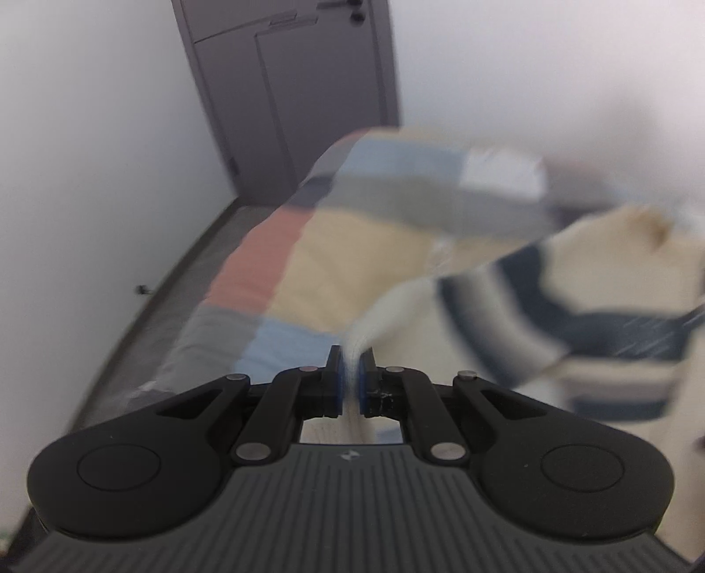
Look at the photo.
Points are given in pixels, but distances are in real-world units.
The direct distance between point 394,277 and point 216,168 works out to 151.3 cm.
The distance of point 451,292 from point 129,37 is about 155.5 cm.
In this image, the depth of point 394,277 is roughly 48.3 cm.
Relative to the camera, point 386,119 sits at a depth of 121.1 cm.
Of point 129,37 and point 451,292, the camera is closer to point 451,292.
